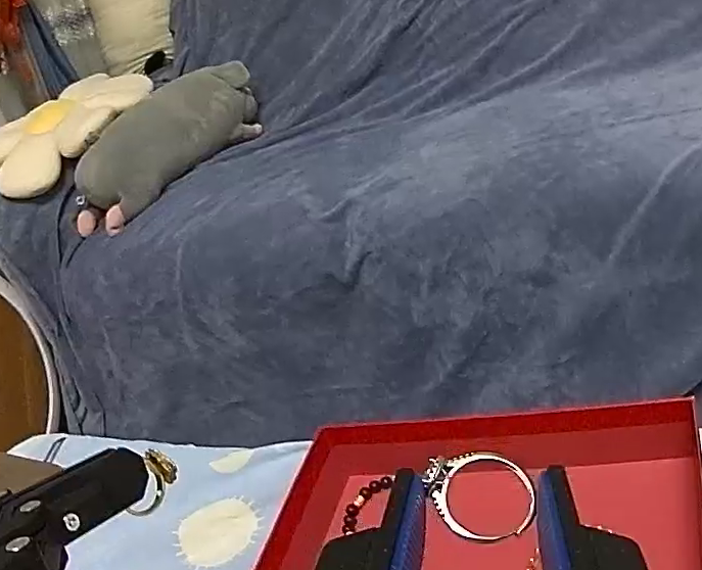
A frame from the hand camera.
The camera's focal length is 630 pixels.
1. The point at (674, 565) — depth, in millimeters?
269
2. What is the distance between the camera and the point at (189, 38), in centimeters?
153.3
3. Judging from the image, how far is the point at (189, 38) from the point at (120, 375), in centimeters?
87.8
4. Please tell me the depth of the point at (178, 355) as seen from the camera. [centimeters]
109.9
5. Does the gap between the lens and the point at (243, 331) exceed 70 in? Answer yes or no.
No
